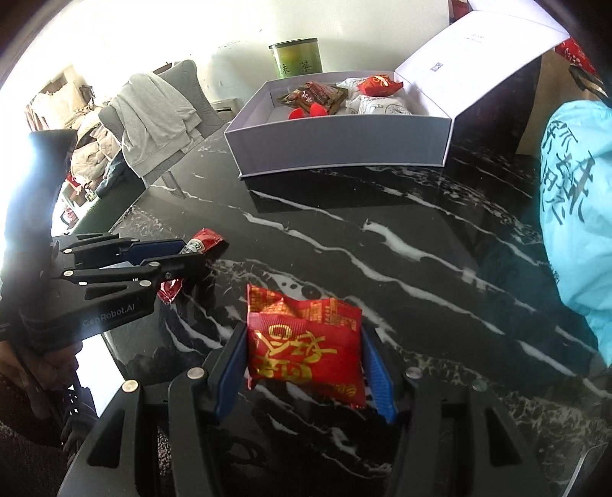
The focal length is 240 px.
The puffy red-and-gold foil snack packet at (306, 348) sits 4 in from the camera.
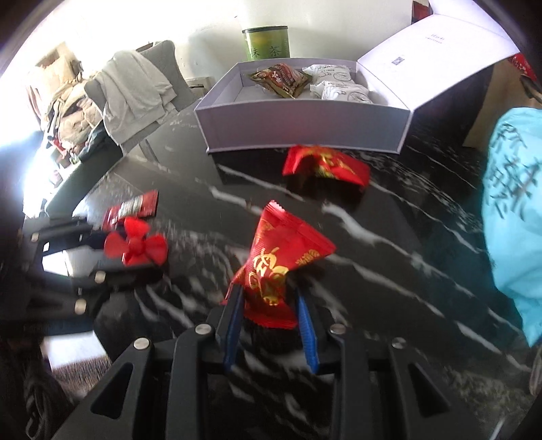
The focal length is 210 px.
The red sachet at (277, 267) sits 4 in from the camera.
